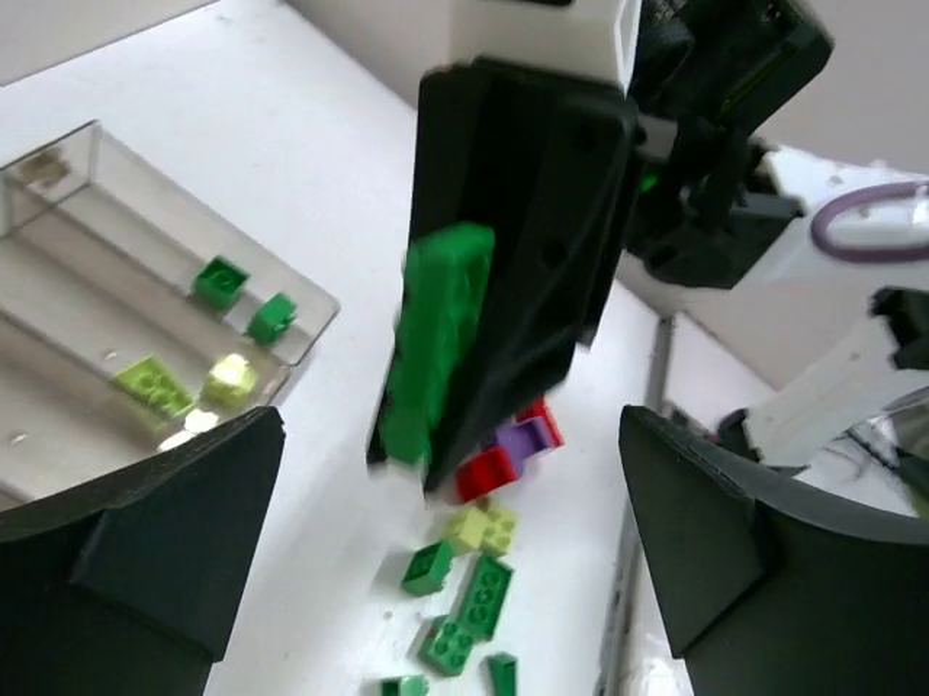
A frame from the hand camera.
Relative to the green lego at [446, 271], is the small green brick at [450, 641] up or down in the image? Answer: down
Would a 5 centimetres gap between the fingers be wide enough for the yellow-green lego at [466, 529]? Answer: yes
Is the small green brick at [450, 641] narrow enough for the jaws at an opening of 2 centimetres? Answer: no
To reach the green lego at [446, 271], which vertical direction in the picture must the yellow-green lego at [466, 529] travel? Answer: up
